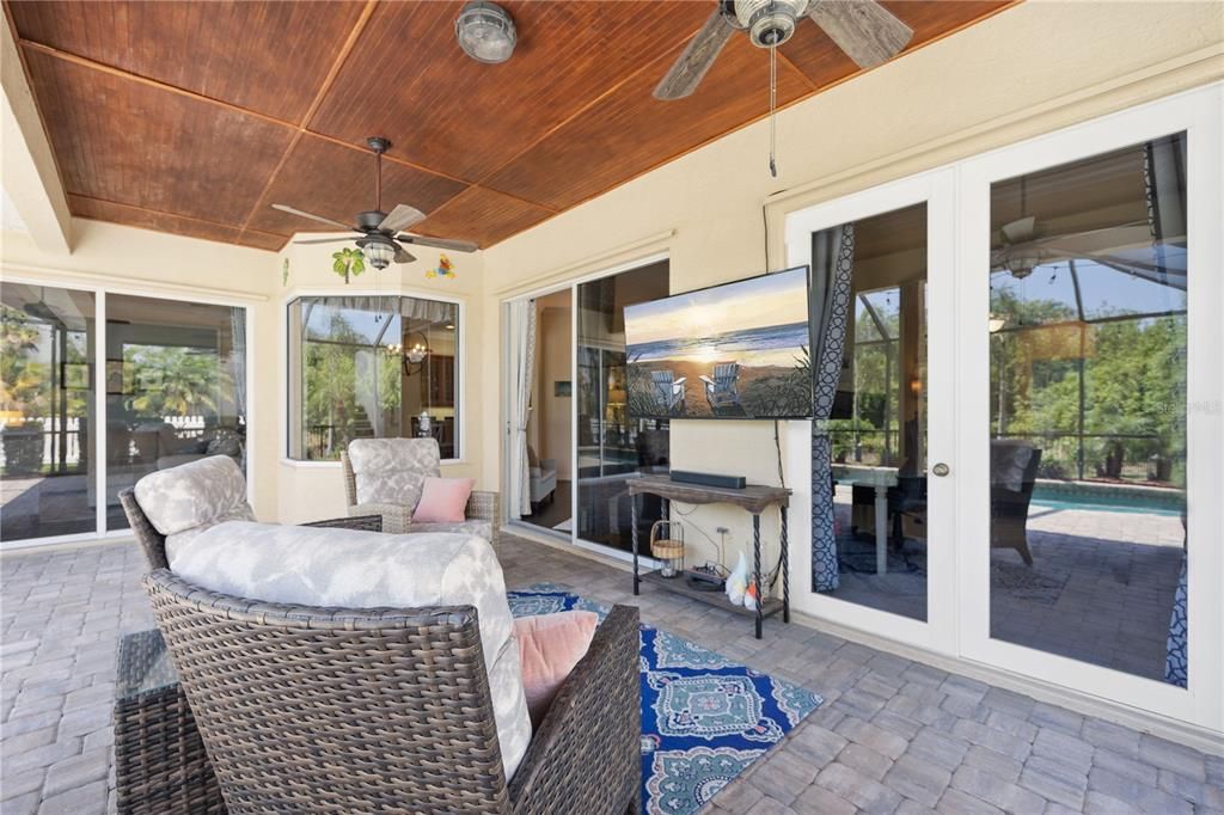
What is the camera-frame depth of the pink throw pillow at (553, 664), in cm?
129.2
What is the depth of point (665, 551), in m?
3.670
